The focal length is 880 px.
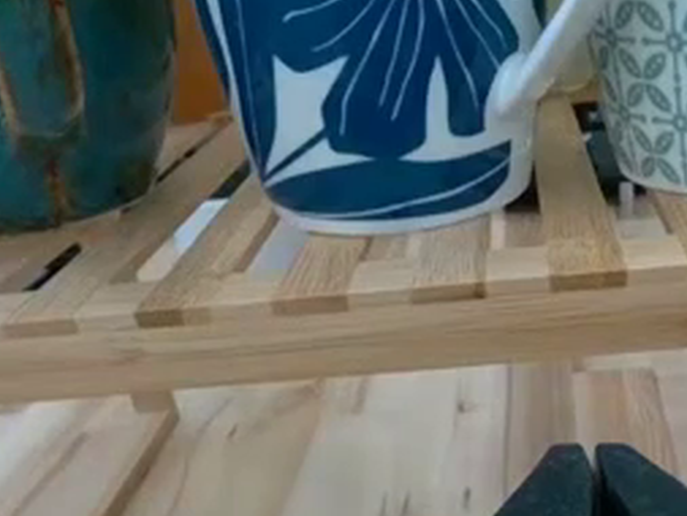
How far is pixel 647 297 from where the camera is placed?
165 millimetres

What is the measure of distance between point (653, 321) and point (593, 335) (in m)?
0.012

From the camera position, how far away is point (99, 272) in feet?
0.683

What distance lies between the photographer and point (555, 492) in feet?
0.279

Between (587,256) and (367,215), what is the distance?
0.175 feet

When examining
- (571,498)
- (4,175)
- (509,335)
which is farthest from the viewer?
(4,175)

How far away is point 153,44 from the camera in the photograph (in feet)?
0.793

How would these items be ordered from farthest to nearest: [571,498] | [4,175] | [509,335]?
[4,175], [509,335], [571,498]

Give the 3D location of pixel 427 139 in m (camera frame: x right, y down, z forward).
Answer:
(0.019, -0.025, 0.190)

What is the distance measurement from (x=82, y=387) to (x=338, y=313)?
0.055 m

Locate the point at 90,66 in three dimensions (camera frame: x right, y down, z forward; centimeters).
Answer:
(-5.7, -4.4, 22.4)

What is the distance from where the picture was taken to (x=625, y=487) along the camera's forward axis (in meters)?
0.086

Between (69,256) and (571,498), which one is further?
(69,256)

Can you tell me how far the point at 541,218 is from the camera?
0.198 m

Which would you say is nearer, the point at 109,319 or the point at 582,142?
the point at 109,319

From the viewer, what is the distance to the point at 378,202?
0.658ft

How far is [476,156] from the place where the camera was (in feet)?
0.634

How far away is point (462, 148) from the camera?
19.1cm

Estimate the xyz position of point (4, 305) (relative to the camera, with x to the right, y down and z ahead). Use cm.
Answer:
(-6.9, 1.1, 19.8)

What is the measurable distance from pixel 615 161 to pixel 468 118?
0.057 metres

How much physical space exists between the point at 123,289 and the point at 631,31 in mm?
122

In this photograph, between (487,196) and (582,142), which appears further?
(582,142)
